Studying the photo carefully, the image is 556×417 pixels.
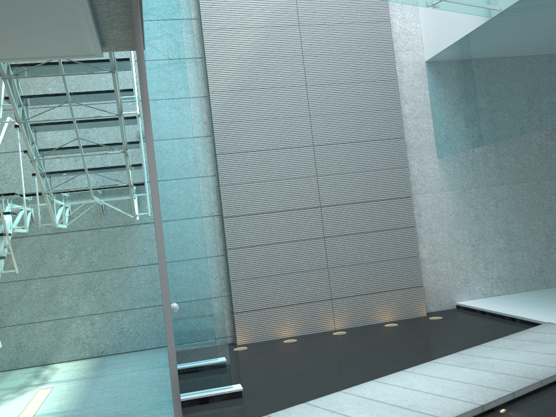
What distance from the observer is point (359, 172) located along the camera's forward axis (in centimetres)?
608

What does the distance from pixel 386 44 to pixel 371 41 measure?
17 cm

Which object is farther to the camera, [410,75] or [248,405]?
[410,75]

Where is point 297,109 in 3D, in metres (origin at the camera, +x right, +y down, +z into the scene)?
(0.20, -1.01, 5.98)

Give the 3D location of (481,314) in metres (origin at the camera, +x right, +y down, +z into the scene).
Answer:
(2.02, 1.05, 5.91)

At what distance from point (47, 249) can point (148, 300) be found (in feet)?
3.48

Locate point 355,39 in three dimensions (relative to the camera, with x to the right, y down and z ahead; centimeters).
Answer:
(80, -176, 613)

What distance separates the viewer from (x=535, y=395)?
3.35 meters

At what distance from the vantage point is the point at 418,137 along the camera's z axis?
643cm

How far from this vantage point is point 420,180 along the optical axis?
21.0 feet

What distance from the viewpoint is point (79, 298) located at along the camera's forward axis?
18.5 ft

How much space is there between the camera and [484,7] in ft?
16.2

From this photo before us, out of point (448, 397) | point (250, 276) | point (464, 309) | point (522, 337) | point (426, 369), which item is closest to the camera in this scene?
point (448, 397)

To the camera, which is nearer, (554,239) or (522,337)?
(522,337)

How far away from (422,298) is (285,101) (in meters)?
2.47

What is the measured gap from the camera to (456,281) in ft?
21.1

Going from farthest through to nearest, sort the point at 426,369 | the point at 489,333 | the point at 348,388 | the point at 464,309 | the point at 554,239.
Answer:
the point at 554,239 > the point at 464,309 > the point at 489,333 > the point at 426,369 > the point at 348,388

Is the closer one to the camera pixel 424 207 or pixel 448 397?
pixel 448 397

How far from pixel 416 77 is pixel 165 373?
13.3ft

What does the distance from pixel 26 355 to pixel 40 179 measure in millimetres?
2106

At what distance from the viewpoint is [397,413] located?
3.13 metres

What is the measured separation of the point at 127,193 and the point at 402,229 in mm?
2785

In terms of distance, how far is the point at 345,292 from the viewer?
598 cm
